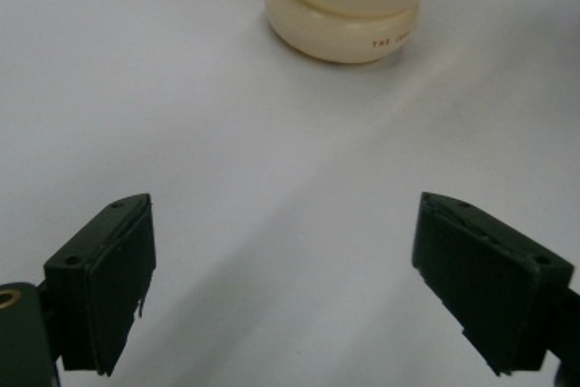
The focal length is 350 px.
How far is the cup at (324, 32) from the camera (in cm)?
22.2
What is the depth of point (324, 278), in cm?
15.2
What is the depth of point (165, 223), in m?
0.16
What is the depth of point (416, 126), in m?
0.21
